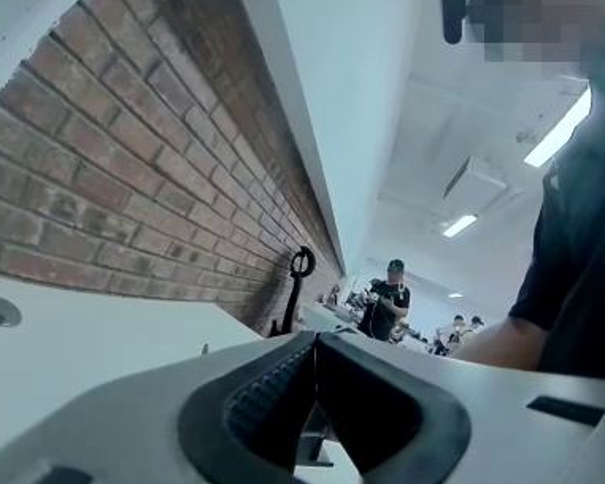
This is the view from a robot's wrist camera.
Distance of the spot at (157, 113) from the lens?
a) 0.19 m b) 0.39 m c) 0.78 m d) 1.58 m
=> b)
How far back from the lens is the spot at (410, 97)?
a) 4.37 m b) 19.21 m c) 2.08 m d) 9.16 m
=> c)
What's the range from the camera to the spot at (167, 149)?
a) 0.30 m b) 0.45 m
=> b)
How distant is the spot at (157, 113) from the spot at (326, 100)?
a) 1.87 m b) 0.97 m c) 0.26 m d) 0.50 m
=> d)
